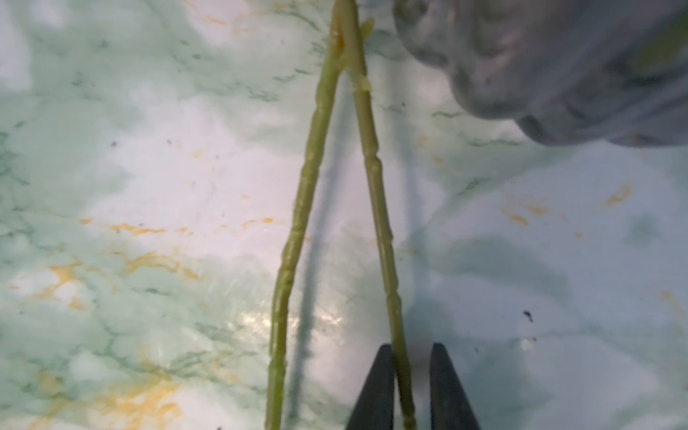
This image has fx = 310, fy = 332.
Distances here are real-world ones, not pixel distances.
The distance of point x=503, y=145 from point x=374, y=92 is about 41 millimeters.
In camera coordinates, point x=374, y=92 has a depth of 91 millimeters.
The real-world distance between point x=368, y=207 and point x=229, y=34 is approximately 65 millimeters.
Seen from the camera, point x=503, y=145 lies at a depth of 85 millimeters.
